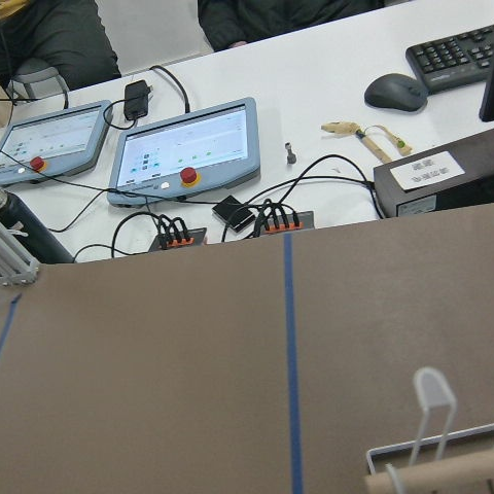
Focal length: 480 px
In the camera view, does sliding the mouse away from the monitor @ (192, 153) mean moving it left or right?
Answer:
right
If the monitor is dragged toward the mouse, which side of the monitor leads, left or right?
Answer:
right
If the keyboard @ (456, 61) were pushed to the left in the image, would it end up nearer the photo's centre?
Answer:
yes
